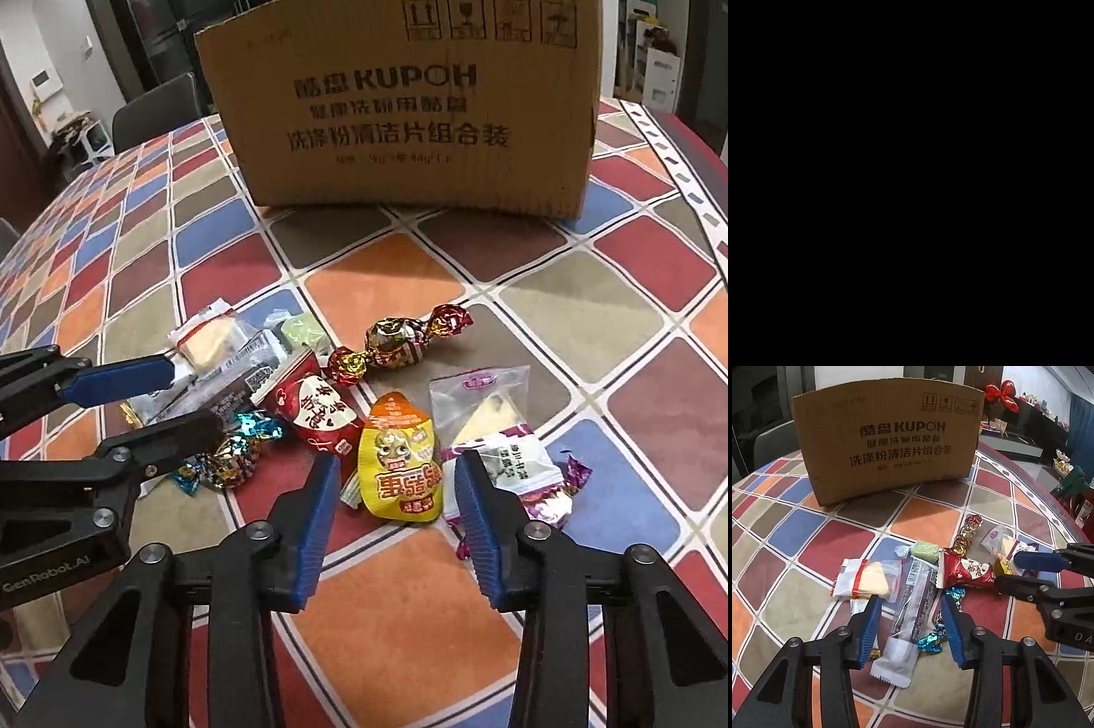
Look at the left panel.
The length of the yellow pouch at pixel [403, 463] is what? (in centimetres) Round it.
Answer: approx. 5 centimetres
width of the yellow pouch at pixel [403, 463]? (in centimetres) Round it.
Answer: approx. 3 centimetres
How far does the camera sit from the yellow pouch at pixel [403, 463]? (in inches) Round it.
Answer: approx. 5 inches
